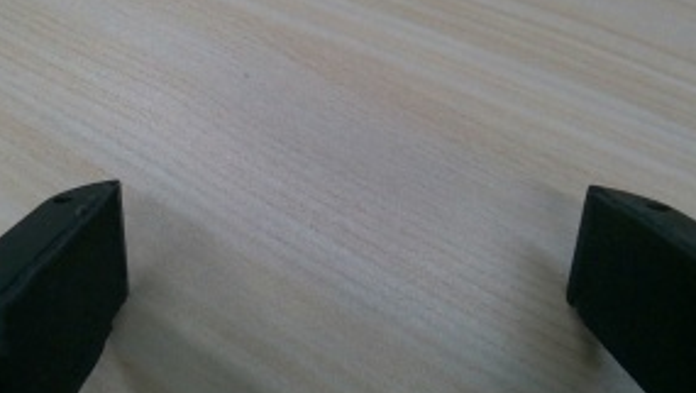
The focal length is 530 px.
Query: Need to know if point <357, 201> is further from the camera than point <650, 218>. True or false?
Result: true
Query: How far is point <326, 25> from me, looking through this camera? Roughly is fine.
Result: 130 millimetres
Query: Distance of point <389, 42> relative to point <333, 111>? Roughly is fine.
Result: 25 millimetres
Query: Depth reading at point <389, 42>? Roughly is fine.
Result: 129 millimetres
